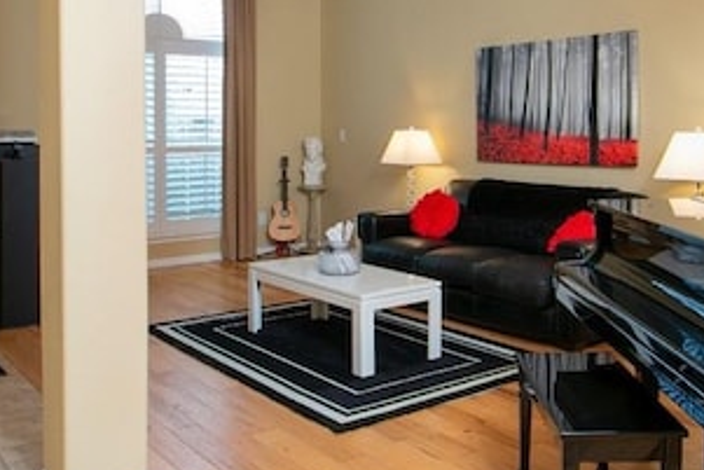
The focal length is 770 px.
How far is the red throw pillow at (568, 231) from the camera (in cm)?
492.6
